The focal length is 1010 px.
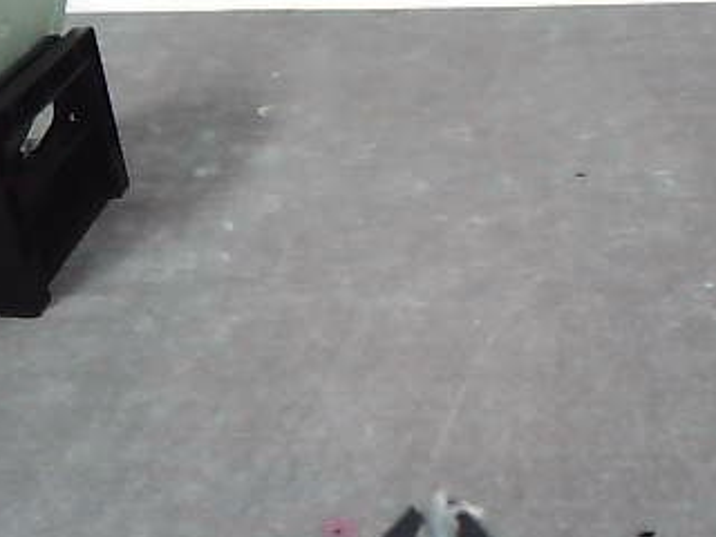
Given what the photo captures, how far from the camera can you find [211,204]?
1.573 ft

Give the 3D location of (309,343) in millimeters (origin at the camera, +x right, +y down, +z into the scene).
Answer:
(-18, 28, 375)

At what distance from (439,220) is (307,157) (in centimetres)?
9.6

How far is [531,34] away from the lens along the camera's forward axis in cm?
67.1

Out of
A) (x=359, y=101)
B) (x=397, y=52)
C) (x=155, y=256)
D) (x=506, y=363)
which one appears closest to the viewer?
(x=506, y=363)

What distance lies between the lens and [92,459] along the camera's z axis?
0.326 m

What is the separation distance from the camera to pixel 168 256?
1.447 feet

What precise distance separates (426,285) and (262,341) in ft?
0.235

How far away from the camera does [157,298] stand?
0.410 metres

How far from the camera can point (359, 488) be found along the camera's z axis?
0.304 meters

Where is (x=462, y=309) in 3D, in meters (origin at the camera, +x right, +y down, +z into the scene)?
(0.040, 0.016, 0.387)

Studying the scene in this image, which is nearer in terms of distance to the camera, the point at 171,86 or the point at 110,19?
the point at 171,86

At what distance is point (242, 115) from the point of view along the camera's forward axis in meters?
0.574

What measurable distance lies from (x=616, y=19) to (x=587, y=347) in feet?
1.291

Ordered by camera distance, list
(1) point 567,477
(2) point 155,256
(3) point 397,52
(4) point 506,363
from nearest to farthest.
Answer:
(1) point 567,477 < (4) point 506,363 < (2) point 155,256 < (3) point 397,52

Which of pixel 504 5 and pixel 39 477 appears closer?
pixel 39 477

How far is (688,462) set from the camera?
0.993 feet

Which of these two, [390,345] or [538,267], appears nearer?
[390,345]

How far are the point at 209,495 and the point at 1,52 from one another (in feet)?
0.662

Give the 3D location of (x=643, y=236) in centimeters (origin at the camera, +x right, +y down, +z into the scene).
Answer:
(12.2, -1.4, 42.7)

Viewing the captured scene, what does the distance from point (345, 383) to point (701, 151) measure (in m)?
0.249

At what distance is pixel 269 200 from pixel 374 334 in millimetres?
127

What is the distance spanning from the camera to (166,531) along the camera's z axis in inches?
11.61
